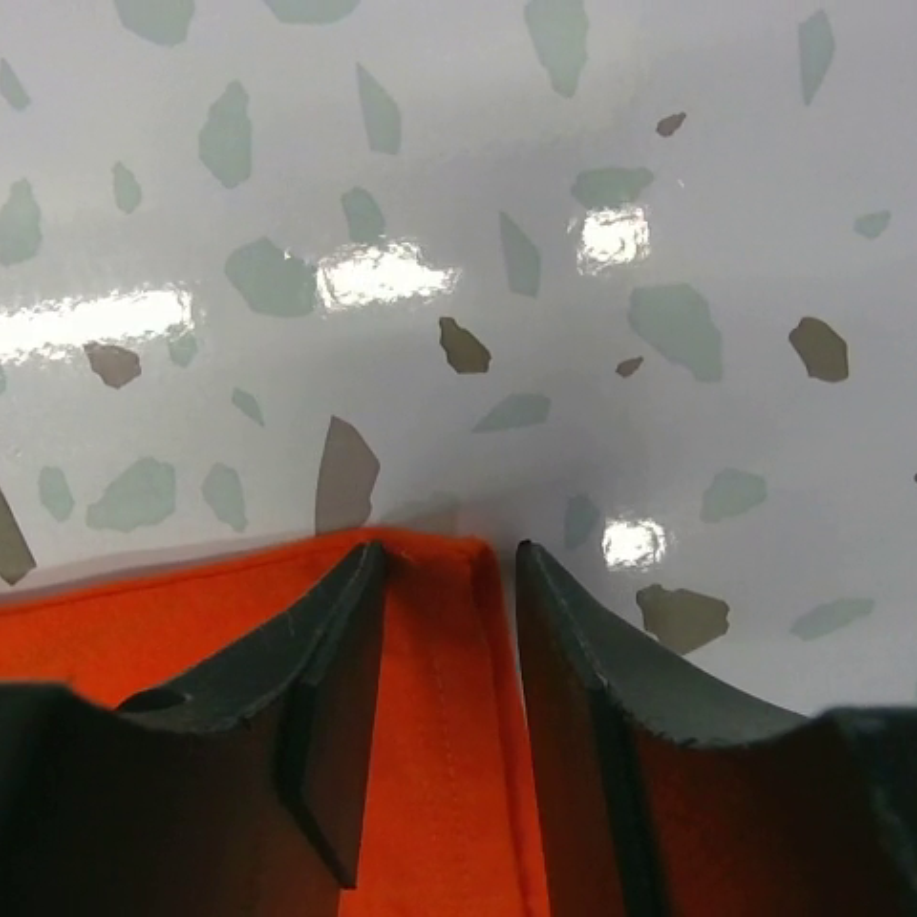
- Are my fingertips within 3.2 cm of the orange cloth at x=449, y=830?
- no
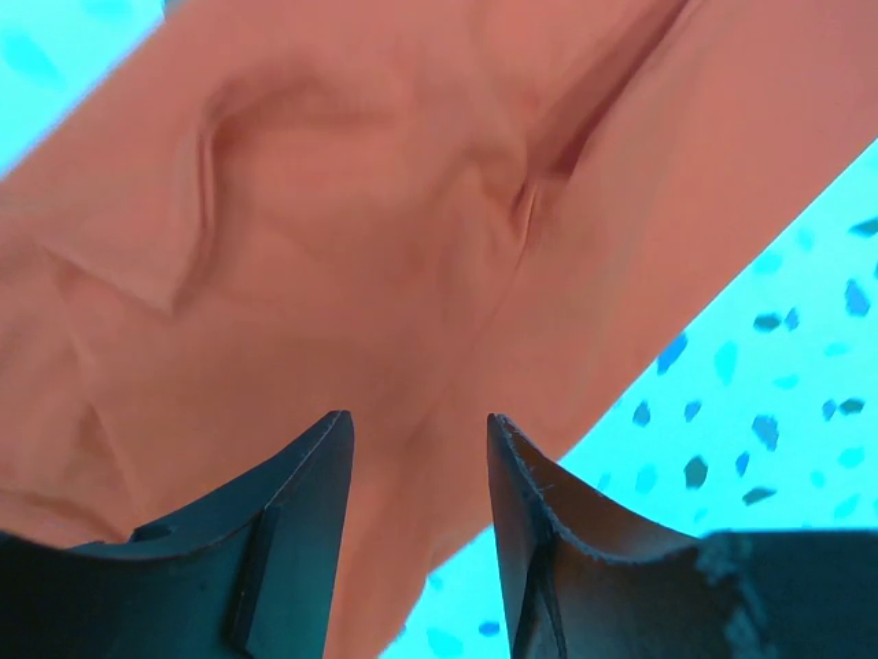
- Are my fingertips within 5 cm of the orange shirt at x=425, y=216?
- no
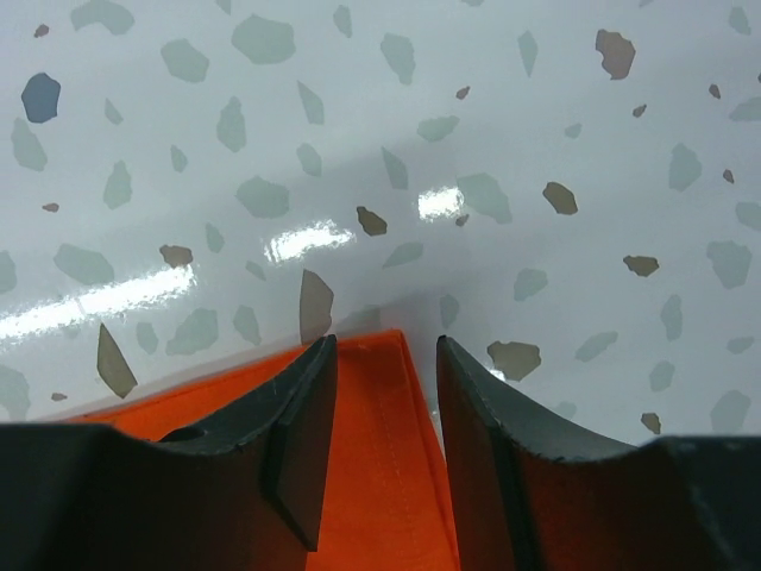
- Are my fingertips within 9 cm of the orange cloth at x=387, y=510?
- yes
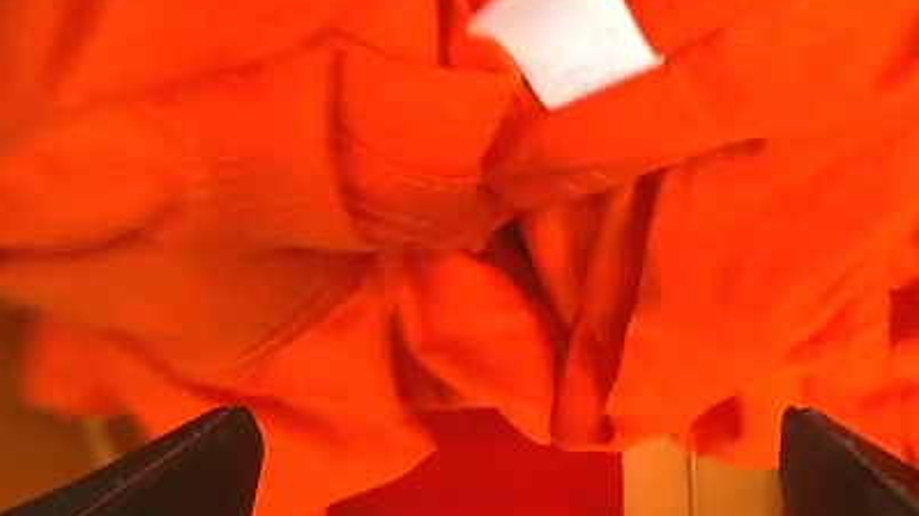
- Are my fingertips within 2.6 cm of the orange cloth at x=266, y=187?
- no
